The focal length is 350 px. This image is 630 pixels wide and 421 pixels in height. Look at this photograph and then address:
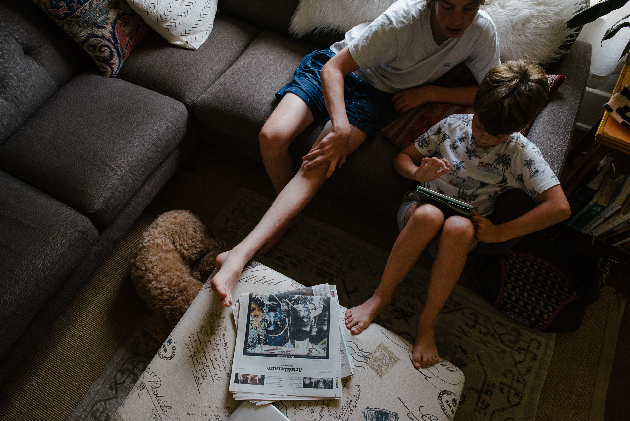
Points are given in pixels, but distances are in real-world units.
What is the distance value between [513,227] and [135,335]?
56.4 inches

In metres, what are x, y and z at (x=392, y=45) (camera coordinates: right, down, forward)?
(0.27, -0.57, 1.20)

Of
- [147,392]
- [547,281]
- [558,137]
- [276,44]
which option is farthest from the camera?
[276,44]

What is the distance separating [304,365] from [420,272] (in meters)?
0.71

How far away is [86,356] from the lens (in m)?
1.34

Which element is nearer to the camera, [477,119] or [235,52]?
[477,119]

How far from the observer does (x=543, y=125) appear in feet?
3.88

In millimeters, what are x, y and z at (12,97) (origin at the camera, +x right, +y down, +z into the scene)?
(-1180, -442, 1355)

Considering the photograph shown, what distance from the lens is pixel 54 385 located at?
4.24 feet

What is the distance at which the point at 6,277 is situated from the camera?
1071 mm

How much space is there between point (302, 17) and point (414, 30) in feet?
1.97

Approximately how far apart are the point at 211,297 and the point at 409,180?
0.79m

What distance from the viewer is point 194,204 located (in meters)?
1.67

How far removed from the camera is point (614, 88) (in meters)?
1.19

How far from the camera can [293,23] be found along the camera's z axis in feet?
5.24

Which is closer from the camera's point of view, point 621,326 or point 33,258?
point 33,258

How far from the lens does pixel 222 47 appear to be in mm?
1631

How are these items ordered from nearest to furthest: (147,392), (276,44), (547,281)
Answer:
(147,392) → (547,281) → (276,44)

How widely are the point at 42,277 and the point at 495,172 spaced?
149 cm

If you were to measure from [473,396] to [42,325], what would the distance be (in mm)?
1570

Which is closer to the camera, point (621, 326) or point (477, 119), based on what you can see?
point (477, 119)

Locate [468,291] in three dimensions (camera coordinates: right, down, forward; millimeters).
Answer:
(640, 338, 1444)

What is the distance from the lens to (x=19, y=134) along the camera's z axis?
1.34 meters
